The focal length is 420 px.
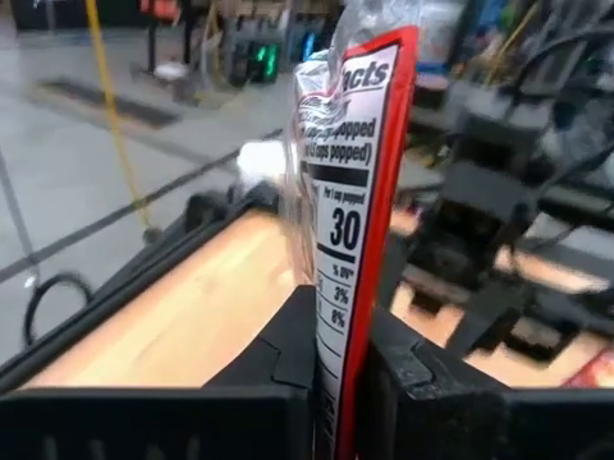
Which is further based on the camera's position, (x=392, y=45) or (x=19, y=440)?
(x=392, y=45)

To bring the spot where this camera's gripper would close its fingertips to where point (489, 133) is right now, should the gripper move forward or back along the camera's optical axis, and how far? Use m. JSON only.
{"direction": "forward", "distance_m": 0.189}

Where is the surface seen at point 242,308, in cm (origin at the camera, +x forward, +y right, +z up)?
(50.8, -8.0, -9.7)

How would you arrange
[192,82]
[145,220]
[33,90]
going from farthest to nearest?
[192,82]
[33,90]
[145,220]

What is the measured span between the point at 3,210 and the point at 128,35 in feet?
13.50

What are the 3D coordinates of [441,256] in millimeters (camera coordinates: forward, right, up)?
(298, 95, -19)

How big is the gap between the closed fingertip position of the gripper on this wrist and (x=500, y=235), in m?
0.21

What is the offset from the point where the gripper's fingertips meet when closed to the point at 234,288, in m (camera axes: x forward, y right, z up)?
(0.426, -0.099, -0.056)

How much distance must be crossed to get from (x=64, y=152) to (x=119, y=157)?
0.34m

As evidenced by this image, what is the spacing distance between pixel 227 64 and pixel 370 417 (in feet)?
16.04

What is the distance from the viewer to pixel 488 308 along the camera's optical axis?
26.9 cm

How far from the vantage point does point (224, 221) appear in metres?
0.64

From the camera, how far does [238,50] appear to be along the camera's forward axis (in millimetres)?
4514

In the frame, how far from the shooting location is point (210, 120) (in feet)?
11.69

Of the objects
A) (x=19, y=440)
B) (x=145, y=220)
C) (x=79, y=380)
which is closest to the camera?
(x=19, y=440)

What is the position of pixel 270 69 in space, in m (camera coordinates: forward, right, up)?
(4.774, -0.425, 1.849)

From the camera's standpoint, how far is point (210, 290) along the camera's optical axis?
0.52 metres

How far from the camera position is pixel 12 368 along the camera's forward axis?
35.7cm

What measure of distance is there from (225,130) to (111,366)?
3201 mm

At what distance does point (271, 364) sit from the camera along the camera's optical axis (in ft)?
0.21

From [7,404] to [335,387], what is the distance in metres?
0.05

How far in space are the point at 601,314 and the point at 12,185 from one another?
2528 millimetres

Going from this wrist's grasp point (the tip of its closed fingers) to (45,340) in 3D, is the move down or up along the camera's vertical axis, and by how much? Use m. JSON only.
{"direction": "down", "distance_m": 0.088}

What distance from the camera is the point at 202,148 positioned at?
3020 millimetres

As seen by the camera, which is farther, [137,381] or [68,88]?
[68,88]

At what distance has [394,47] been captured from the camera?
6.5 cm

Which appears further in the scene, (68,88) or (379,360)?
(68,88)
